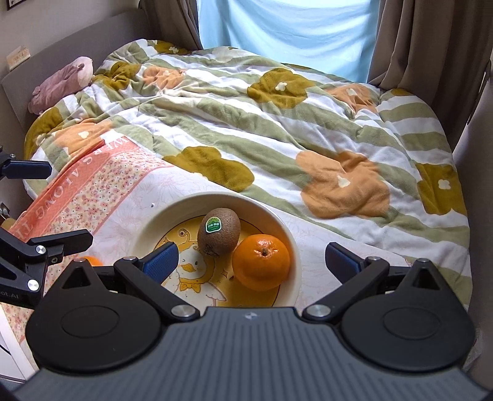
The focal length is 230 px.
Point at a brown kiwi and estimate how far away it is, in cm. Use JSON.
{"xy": [219, 232], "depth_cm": 24.9}
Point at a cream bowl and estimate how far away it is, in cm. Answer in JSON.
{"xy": [150, 224], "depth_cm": 26.9}
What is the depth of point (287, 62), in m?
1.245
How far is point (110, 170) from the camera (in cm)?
37.5
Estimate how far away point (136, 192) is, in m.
0.343
